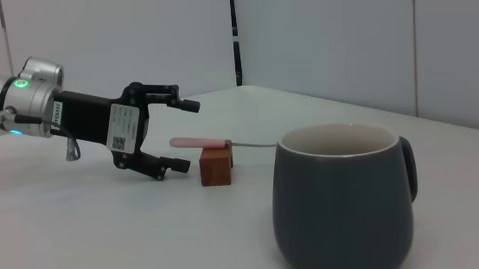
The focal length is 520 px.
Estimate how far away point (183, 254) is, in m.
0.395
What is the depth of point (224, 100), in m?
0.917
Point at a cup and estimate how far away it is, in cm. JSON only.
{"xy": [345, 178], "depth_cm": 31.8}
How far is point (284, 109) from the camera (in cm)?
81.1
